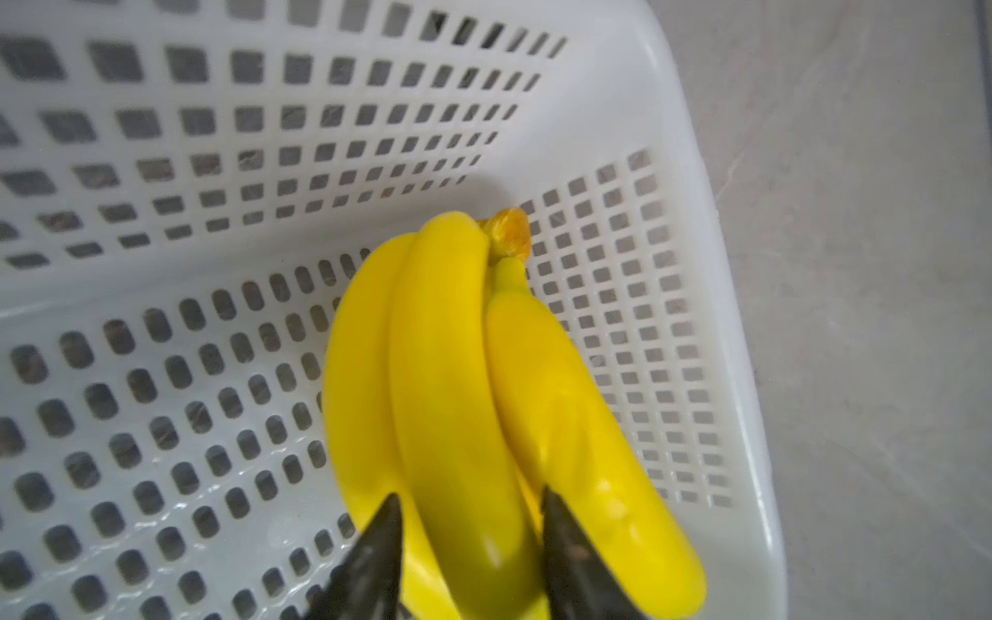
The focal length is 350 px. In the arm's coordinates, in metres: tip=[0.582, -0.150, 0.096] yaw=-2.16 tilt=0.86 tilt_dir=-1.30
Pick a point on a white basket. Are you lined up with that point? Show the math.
White basket: pixel (161, 375)
Where the gripper would land if lowered straight down: (480, 508)
Gap right in the image ≈ -0.074 m
Gap up in the image ≈ 0.032 m
Image right, in the arm's axes = (cos(yaw), sin(yaw)) = (cos(-2.16), sin(-2.16)) = (-0.556, -0.831)
Image up, in the arm's axes = (-sin(yaw), cos(yaw)) = (0.831, -0.556)
Move = gap right * image right + gap up * image up = -0.074 * (-0.556, -0.831) + 0.032 * (0.831, -0.556) = (0.068, 0.044) m
New position = tip + move = (0.582, -0.150) + (0.068, 0.044) = (0.650, -0.106) m
Distance to move = sqrt(0.068^2 + 0.044^2) = 0.081 m
Lined up (within 0.02 m)? 0.081 >= 0.02, so no
